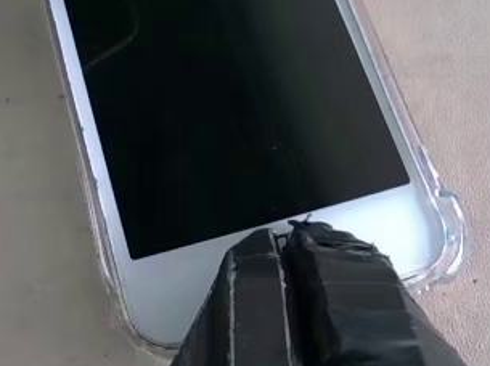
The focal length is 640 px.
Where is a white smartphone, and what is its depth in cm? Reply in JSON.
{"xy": [238, 108], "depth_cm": 11.0}
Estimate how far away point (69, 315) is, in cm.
10.7
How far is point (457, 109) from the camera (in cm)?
11.6
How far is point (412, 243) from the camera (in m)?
0.104
